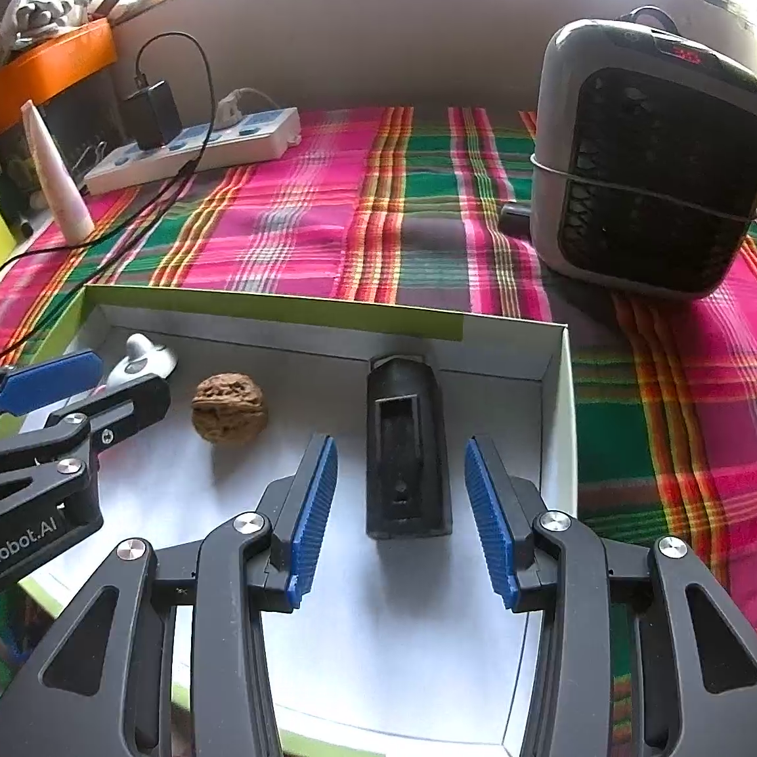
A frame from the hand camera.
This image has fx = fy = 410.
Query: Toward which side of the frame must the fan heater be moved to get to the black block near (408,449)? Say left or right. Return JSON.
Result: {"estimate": "left"}
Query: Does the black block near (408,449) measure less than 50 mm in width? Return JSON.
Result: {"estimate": true}
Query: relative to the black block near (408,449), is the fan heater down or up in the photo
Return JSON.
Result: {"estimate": "up"}
